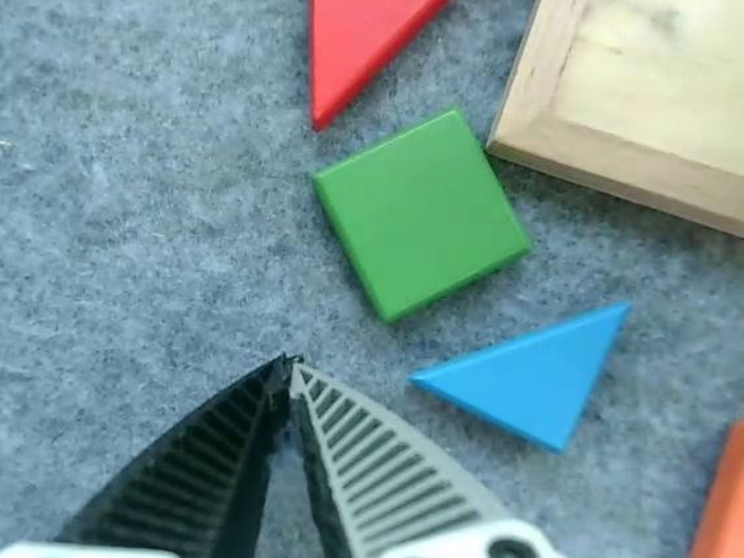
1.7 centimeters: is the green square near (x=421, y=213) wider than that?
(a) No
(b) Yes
b
